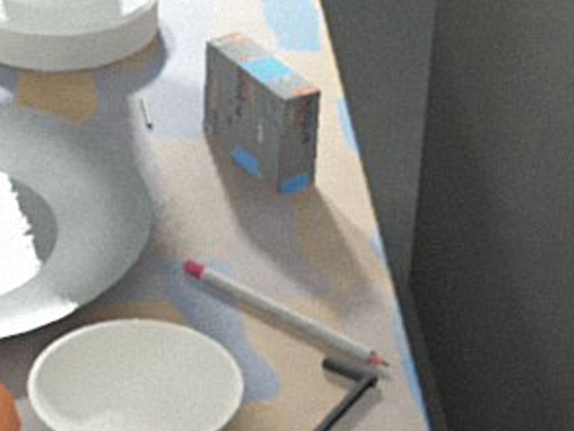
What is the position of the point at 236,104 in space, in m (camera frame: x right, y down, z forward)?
(-0.032, -0.070, 1.290)

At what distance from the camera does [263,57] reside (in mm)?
1283

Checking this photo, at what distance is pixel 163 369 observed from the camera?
1.110 m

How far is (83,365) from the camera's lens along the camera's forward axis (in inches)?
43.40

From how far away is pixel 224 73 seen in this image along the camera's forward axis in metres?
1.291

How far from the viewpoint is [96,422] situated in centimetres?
107.9

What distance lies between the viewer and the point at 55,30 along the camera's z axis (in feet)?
4.510

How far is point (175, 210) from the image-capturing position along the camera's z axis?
49.56 inches

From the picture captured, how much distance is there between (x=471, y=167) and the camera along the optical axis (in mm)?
2095

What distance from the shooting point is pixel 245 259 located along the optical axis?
47.96 inches
